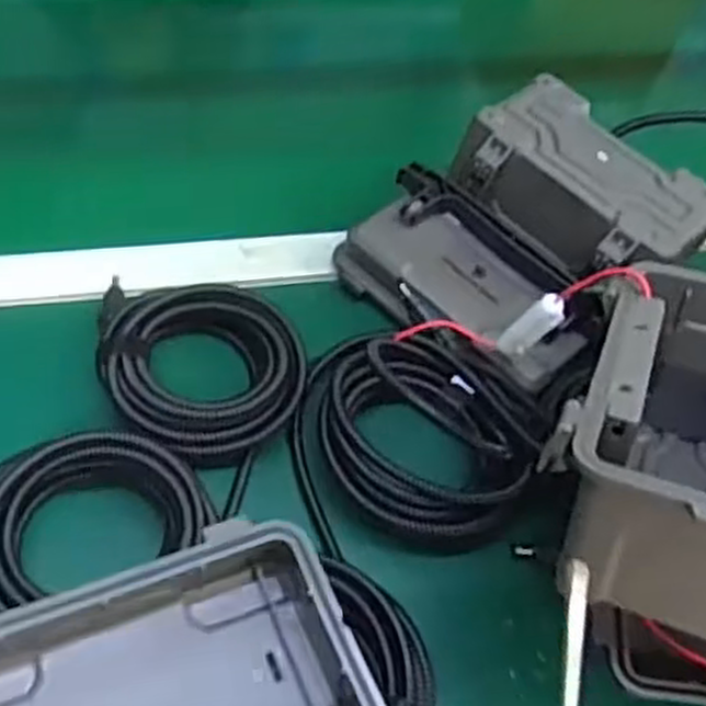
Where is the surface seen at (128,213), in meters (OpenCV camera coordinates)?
(-0.322, -0.200, 1.199)

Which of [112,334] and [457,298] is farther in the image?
[457,298]

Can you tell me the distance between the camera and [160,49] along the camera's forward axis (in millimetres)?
1112

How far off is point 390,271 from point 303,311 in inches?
2.64

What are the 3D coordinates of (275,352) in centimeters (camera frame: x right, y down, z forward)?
(-4.9, -0.1, 52.8)

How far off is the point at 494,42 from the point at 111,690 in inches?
39.86

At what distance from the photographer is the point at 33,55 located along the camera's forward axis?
3.420ft

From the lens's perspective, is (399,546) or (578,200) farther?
(578,200)

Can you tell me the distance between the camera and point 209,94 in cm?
116.4

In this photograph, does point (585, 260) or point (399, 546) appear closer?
point (399, 546)

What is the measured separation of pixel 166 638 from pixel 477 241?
0.347 meters

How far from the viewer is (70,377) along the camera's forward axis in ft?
1.815

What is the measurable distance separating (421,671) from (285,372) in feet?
0.597

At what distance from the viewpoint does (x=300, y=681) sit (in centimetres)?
37.0

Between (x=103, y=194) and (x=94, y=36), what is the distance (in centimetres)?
21.5

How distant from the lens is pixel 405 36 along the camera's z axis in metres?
1.164

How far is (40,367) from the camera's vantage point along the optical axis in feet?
1.791

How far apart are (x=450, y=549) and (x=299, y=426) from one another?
0.110 meters

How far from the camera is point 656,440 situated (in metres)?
0.479

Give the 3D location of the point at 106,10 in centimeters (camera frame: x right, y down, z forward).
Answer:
(-31.6, -43.9, 106.4)

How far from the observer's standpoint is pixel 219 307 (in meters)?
0.542
